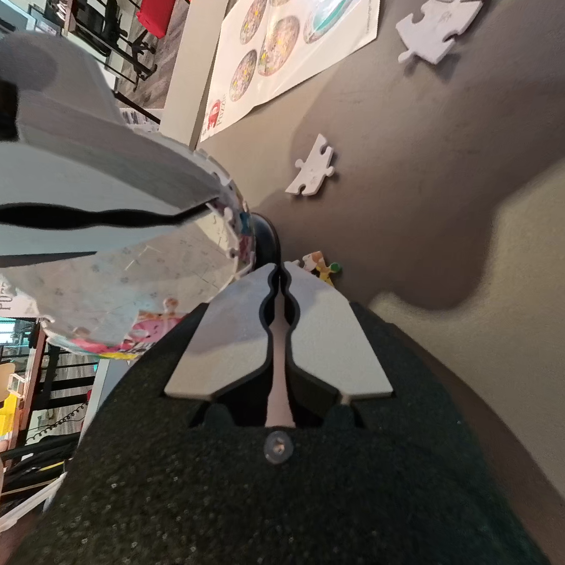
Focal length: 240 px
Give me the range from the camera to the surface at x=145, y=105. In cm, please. 313.1 cm
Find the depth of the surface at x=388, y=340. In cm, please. 7.9 cm
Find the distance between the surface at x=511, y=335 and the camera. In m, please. 0.082 m
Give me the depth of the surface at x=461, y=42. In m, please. 0.105 m
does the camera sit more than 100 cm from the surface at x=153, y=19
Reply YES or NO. YES
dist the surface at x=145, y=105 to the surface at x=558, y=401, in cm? 430.9 cm
